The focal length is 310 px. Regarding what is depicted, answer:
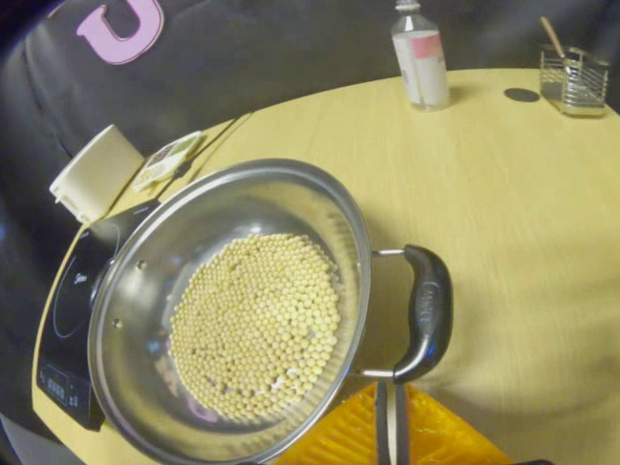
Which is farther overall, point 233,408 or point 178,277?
point 178,277

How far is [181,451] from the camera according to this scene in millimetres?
147

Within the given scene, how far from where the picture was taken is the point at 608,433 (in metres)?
0.076

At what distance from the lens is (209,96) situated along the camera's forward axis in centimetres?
58.1

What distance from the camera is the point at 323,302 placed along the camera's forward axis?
22.5cm

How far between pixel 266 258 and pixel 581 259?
0.265m

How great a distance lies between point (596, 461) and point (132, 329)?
405mm

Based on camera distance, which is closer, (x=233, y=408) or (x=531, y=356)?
(x=531, y=356)

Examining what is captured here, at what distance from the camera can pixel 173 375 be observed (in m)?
0.241

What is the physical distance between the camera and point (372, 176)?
31.2cm

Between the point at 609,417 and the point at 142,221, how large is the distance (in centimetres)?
50.6

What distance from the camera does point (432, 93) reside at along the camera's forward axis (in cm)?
34.5

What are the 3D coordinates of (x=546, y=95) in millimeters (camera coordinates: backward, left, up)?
(-296, -309, 239)

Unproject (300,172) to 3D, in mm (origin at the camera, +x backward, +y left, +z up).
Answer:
(-235, 9, 53)

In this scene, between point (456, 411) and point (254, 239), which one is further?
point (254, 239)

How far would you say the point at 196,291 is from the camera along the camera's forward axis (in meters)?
0.291

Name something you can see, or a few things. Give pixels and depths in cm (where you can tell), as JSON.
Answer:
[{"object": "clear bottle", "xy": [420, 56]}, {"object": "wire holder", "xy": [573, 80]}, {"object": "dark looped handle", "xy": [429, 309], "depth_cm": 12.5}, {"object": "steel pot", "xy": [229, 315], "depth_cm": 25.7}, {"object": "yellow wooden table", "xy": [587, 276], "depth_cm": 15.1}, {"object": "induction cooktop", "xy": [72, 295]}]

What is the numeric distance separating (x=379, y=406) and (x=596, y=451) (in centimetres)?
15.5
